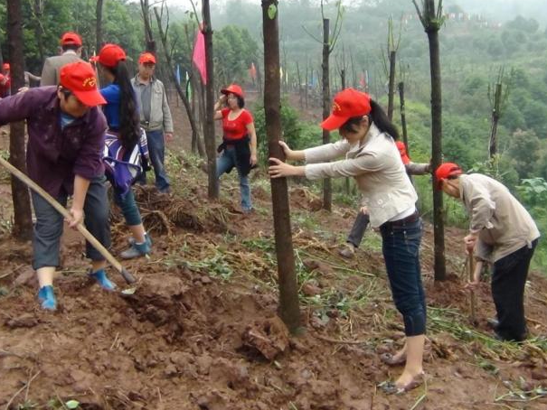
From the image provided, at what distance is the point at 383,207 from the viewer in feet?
10.0

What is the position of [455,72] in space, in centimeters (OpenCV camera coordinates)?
(1917, -1400, 5974)

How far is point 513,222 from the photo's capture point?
4.15 meters

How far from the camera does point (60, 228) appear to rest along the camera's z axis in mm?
3179

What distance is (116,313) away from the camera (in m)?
3.25

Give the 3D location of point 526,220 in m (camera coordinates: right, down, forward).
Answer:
(1.85, 0.11, 4.18)

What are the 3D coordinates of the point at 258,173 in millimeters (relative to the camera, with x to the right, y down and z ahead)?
(-321, -647, 11624)

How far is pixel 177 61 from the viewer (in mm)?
30302

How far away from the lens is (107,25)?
22038mm

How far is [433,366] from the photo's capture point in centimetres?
347

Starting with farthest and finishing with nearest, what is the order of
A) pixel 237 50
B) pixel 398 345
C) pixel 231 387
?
1. pixel 237 50
2. pixel 398 345
3. pixel 231 387

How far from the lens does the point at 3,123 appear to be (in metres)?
2.95

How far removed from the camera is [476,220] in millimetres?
3993

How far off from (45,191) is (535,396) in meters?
3.04

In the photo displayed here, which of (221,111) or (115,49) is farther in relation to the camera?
(221,111)

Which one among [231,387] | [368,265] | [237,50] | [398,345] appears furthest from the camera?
[237,50]

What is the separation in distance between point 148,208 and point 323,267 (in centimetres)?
170

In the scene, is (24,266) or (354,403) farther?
(24,266)

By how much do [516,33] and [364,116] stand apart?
81627mm

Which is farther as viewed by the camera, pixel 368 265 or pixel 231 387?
pixel 368 265

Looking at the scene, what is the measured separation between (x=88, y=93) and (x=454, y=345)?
287cm

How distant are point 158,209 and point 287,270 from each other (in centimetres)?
225

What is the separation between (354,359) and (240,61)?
34.3m
